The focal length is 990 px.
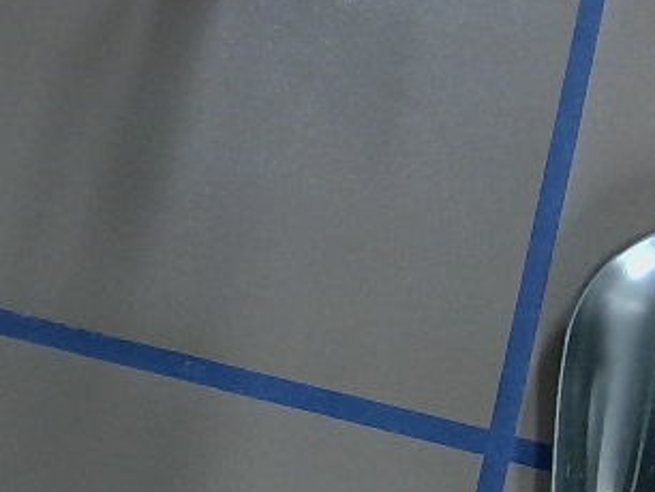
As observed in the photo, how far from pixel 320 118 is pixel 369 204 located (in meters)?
0.040

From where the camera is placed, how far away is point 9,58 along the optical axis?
1.265 ft

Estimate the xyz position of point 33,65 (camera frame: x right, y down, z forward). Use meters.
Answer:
(-0.117, -0.072, 0.386)

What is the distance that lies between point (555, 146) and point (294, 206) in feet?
0.352

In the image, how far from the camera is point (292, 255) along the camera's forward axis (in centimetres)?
38.7

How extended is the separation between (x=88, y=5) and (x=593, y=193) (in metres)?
0.215

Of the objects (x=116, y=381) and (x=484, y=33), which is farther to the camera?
(x=484, y=33)

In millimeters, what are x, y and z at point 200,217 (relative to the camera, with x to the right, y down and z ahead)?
(-50, -11, 385)

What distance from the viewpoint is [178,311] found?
37.9 centimetres

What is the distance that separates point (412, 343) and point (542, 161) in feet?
0.295

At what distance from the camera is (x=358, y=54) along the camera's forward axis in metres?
0.401

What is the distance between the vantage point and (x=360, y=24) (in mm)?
402

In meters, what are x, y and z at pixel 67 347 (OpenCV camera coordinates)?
(-0.100, 0.039, 0.373)

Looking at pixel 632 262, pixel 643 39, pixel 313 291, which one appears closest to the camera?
pixel 632 262

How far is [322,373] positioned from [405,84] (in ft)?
0.394

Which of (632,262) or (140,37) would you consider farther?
(140,37)

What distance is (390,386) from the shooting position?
0.384 m

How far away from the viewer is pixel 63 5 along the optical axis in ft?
1.283

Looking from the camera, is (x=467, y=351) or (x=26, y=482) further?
(x=467, y=351)

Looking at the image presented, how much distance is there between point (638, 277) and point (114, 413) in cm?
19.9

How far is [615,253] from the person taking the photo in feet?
1.198

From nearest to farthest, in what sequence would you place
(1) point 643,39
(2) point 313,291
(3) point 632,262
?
1. (3) point 632,262
2. (2) point 313,291
3. (1) point 643,39

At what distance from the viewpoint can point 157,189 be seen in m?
0.385
